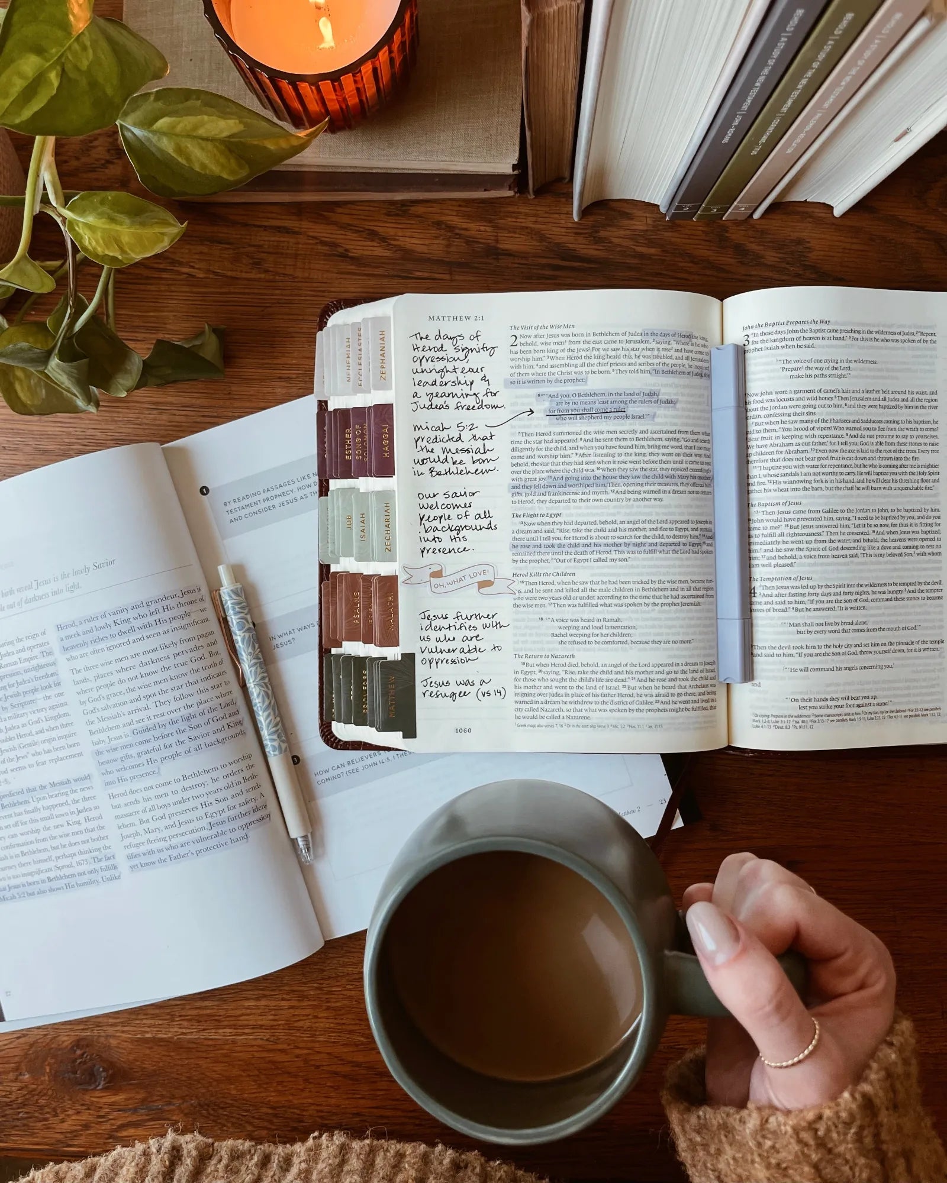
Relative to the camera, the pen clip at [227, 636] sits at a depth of 0.536 m.
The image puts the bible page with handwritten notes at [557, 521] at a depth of 0.503 m.
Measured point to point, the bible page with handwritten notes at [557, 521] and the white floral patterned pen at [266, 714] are 0.165 m apart.
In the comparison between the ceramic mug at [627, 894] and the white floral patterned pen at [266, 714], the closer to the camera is the ceramic mug.
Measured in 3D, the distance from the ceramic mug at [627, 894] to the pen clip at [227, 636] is 0.255 m.
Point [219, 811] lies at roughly 0.526 m from the camera.
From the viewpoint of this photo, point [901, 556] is 0.500 m away.
